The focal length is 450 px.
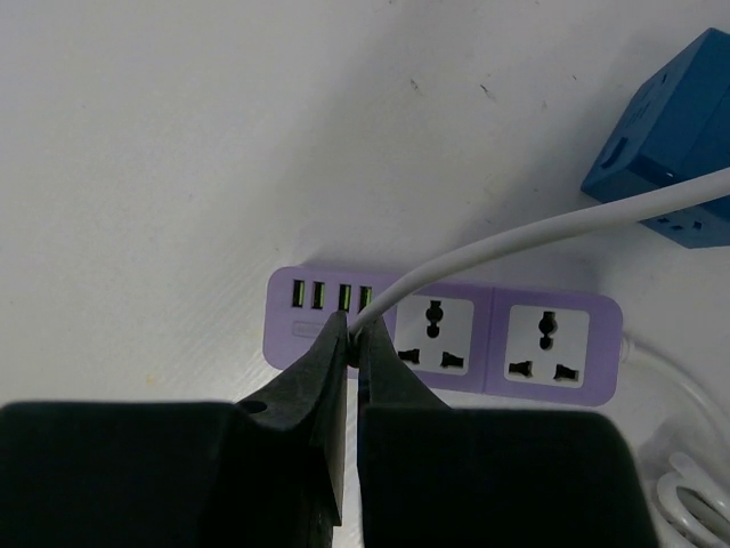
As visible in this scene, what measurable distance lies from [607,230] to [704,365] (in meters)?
0.081

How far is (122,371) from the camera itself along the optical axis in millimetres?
249

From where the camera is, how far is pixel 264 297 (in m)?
0.240

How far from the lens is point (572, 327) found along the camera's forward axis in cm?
19.4

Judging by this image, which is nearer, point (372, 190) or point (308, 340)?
point (308, 340)

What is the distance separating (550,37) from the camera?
0.736ft

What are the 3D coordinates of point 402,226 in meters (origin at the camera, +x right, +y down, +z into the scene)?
(0.014, -0.023, 0.232)

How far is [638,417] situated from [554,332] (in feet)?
0.239

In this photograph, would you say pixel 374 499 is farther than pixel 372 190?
No

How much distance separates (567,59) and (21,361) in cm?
34.2

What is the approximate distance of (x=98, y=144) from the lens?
251mm

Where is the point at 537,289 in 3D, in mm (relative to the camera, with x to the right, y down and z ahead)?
(72, 8, 196)

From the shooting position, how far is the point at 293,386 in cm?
8.9

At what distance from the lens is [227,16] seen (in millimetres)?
243

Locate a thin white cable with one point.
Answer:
(513, 234)

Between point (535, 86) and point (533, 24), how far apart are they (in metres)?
0.032

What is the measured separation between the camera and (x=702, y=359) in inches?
8.51

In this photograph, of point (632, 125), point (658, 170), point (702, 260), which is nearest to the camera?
point (658, 170)
